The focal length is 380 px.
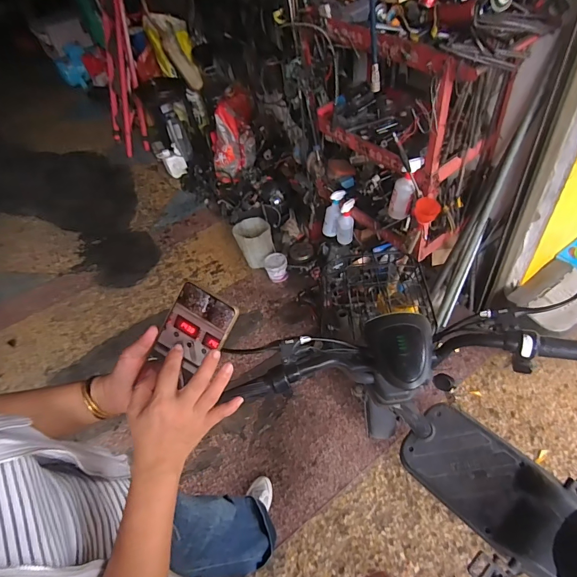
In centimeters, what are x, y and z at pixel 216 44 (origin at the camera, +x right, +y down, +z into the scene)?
(-42.3, -149.0, 254.8)

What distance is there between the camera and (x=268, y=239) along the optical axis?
6.415ft

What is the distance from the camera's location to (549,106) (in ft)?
3.32

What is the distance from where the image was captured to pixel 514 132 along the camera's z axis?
3.949 ft

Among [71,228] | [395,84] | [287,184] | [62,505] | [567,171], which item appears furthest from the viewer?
[71,228]

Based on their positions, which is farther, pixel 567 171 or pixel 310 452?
pixel 310 452

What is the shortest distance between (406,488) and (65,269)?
204.3 centimetres

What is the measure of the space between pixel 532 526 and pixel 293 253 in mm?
1500

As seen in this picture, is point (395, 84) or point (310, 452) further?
point (395, 84)

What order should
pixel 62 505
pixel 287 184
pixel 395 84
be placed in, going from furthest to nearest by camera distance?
pixel 287 184 > pixel 395 84 > pixel 62 505

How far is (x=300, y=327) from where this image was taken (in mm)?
1715

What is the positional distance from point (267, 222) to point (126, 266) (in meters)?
0.83

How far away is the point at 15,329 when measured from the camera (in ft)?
6.48

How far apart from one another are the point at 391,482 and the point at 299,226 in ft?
4.35

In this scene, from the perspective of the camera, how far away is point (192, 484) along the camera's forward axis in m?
1.32

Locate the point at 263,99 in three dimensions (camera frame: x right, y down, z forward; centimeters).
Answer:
(-13.4, -115.8, 249.5)

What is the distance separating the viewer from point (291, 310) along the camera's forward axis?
69.94 inches

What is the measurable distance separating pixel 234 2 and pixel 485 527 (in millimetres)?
2587

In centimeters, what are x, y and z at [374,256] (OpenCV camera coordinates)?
(39.6, -14.0, 169.8)

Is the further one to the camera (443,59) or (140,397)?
(443,59)

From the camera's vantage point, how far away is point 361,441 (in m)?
1.34

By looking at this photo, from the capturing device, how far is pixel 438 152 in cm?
112.2

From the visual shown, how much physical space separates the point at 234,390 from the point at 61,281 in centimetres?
189.1
